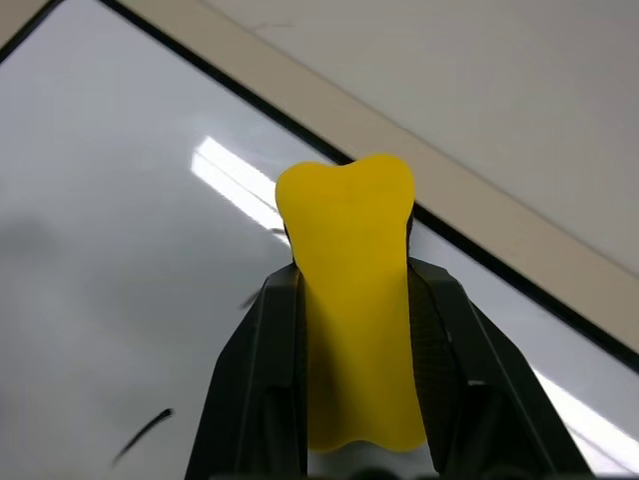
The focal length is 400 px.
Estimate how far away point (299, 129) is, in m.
0.13
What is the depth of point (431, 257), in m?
0.12
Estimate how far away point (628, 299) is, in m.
0.11
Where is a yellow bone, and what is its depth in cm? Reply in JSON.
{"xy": [351, 310], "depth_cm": 8.9}
